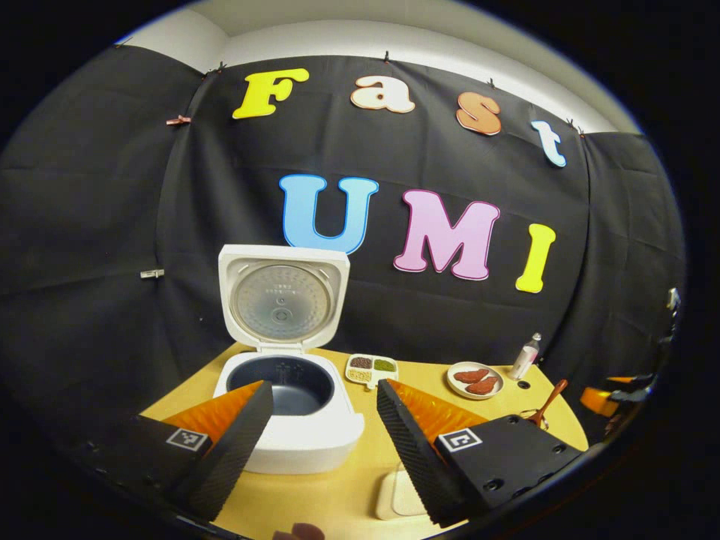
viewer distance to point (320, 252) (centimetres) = 41
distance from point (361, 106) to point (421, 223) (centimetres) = 52
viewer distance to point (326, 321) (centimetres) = 47
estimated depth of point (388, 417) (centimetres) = 11
